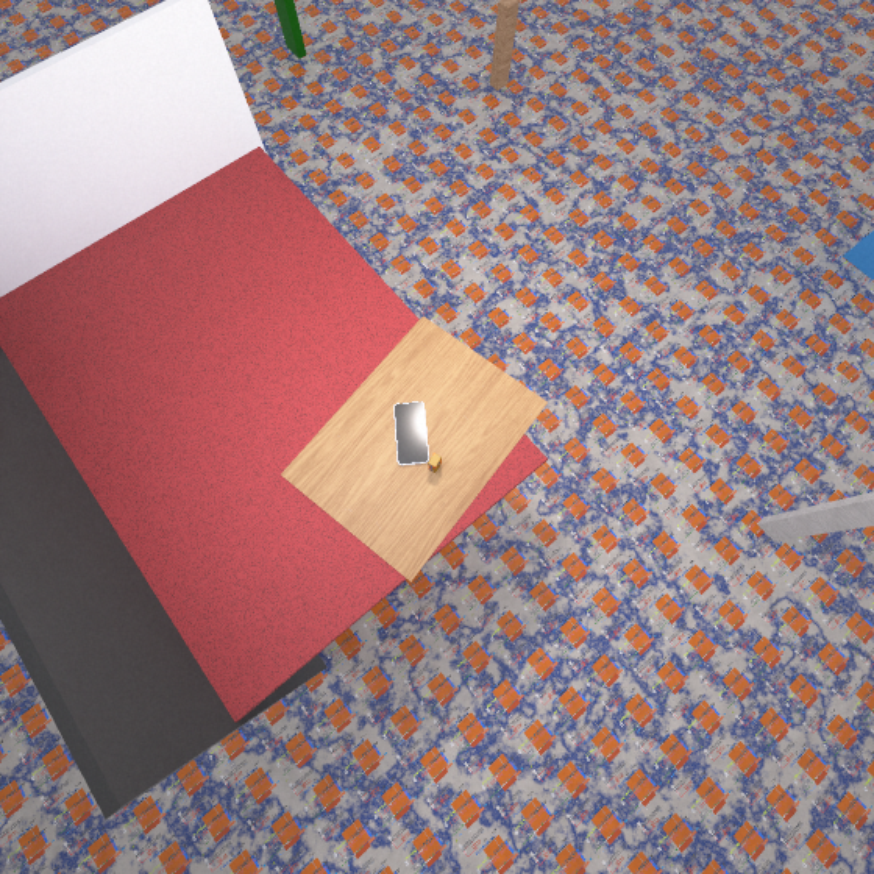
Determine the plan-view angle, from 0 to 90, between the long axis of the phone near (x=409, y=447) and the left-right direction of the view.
85 degrees
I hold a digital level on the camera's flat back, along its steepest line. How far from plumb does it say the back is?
72 degrees
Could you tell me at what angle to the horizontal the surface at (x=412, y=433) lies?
0 degrees
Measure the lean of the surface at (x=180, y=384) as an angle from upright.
90 degrees
